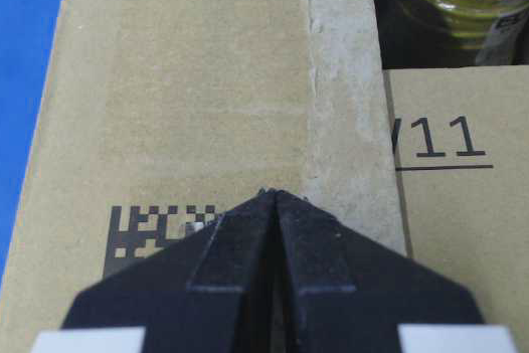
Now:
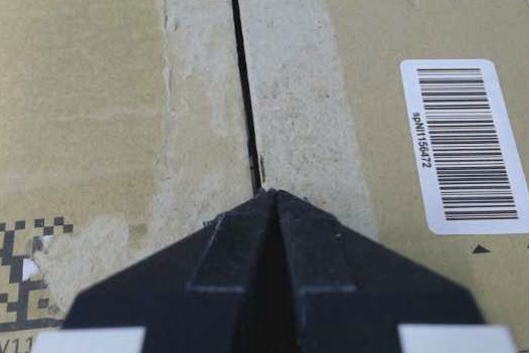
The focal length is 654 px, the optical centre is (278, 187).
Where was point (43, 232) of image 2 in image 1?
[195, 219]
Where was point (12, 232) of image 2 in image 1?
[165, 216]
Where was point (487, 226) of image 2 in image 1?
out of view
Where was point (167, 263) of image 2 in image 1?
on the gripper
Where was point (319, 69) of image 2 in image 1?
[464, 82]
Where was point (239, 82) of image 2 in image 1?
[384, 88]
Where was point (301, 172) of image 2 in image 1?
[447, 182]
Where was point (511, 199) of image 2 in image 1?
out of view
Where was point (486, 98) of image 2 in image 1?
out of view
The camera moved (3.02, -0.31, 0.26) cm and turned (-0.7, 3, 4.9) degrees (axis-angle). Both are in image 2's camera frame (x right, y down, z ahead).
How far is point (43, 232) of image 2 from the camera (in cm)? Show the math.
Match in image 1: (195, 219)
Lens distortion: small
Corrected for the turn = (195, 219) rotated by (0.7, -3, -4.9) degrees = (163, 220)
Disparity in x = 163 - 43 = 120 px
Pixels from centre = 163 - 278 = -115 px
Depth = (focal length · move right - pixels from centre · move ahead) / disparity = (654 · 3.02 - (-115) · 0.26) / 120 = (1975.08 - (-29.9)) / 120 = 2004.98 / 120 = 16.7 cm
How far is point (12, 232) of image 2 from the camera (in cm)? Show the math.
Match in image 1: (165, 216)
Lens distortion: small
Corrected for the turn = (165, 216) rotated by (0.7, -3, -4.9) degrees = (132, 219)
Disparity in x = 132 - 12 = 120 px
Pixels from centre = 132 - 278 = -146 px
Depth = (focal length · move right - pixels from centre · move ahead) / disparity = (654 · 3.02 - (-146) · 0.26) / 120 = (1975.08 - (-37.96)) / 120 = 2013.04 / 120 = 16.8 cm
